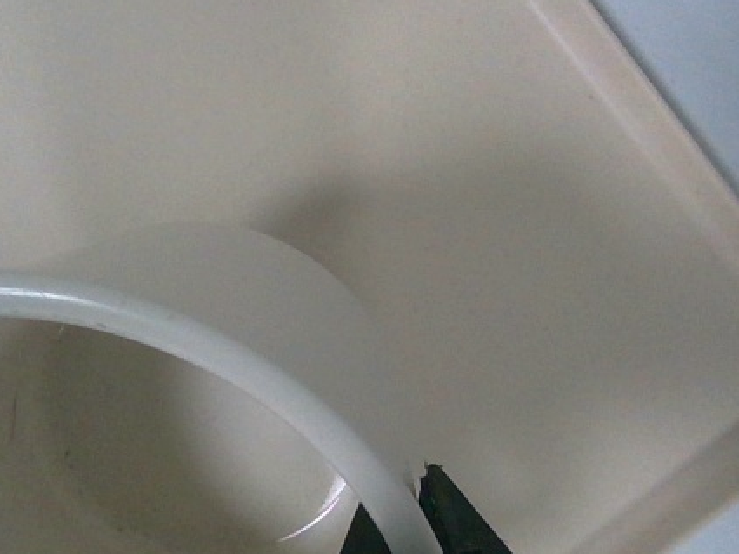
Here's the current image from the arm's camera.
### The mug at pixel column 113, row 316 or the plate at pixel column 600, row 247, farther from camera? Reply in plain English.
Between the mug at pixel column 113, row 316 and the plate at pixel column 600, row 247, the object deeper in the scene is the plate.

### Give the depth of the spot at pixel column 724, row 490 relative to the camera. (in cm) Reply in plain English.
Along the camera's viewing axis, the spot at pixel column 724, row 490 is 21.2 centimetres out.

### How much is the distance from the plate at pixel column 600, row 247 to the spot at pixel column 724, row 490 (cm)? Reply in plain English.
The spot at pixel column 724, row 490 lies at a distance from the plate at pixel column 600, row 247 of about 8.3 centimetres.

